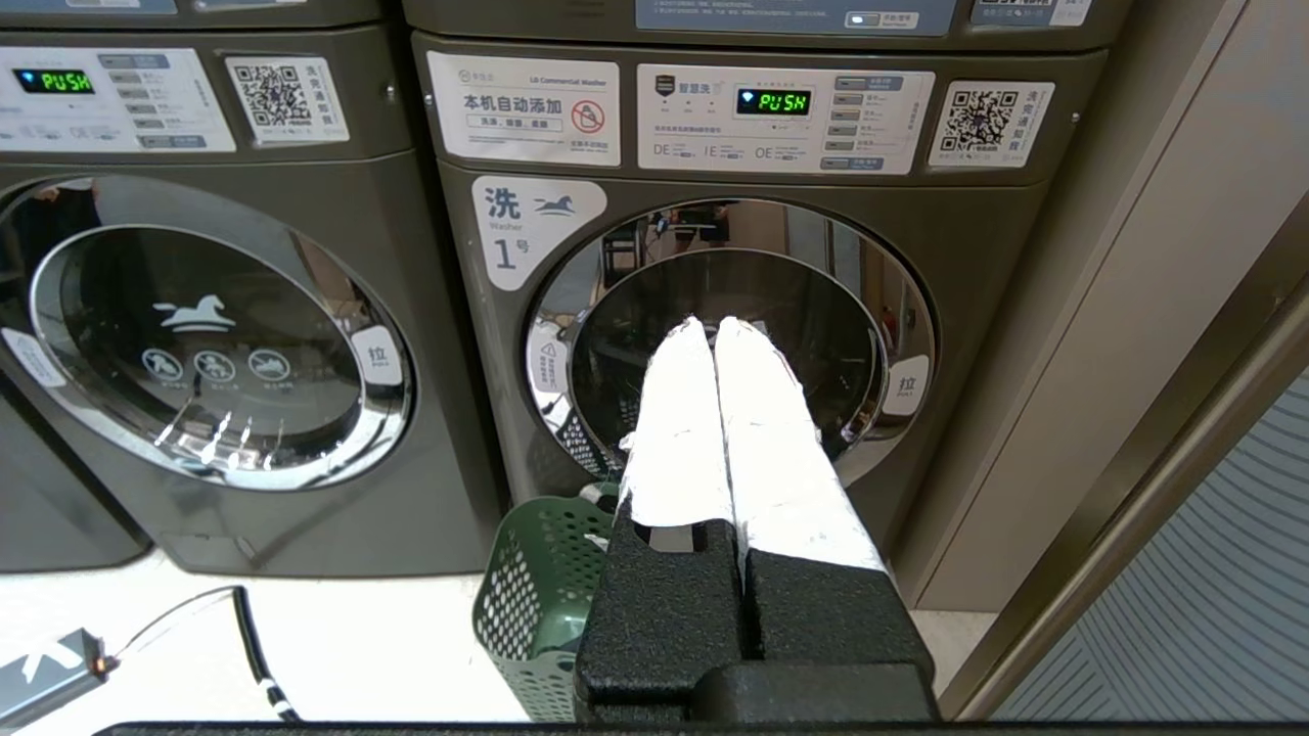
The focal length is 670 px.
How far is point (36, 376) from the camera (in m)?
0.921
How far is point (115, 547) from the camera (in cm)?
125.6
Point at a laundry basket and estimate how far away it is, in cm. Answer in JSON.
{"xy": [547, 555], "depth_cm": 113.4}
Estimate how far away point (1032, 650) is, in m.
0.625
